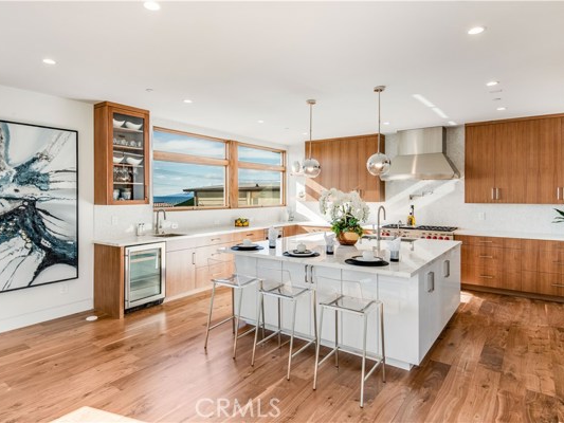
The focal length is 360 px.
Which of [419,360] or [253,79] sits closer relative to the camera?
[419,360]

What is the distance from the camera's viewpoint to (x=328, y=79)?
3612mm

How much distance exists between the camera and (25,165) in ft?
12.6

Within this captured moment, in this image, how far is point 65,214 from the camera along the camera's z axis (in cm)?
421

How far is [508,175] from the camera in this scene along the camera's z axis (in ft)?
18.4

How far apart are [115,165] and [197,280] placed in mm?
1992

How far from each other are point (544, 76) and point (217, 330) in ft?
13.9

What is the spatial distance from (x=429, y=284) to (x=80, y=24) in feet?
11.2

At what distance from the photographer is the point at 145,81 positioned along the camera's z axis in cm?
365

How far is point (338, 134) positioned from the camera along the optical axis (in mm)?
6830

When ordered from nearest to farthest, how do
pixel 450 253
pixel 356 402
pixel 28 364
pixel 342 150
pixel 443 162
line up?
pixel 356 402 → pixel 28 364 → pixel 450 253 → pixel 443 162 → pixel 342 150

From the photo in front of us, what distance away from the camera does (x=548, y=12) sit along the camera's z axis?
2349mm

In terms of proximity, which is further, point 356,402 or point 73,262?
point 73,262

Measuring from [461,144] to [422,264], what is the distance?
4018 millimetres

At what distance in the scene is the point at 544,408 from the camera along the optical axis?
251 cm

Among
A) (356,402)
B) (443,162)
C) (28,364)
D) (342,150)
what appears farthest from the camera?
(342,150)

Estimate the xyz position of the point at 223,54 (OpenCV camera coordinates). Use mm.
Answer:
(-489, -1315, 2967)

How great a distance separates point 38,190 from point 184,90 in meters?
2.01

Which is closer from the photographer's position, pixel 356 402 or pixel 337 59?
pixel 356 402

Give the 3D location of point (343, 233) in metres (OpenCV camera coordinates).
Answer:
(0.67, 0.24, 3.90)

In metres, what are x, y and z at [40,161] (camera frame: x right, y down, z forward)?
(-2.75, -0.57, 3.98)

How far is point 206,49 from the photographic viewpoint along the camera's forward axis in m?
2.86

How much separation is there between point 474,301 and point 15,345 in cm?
553
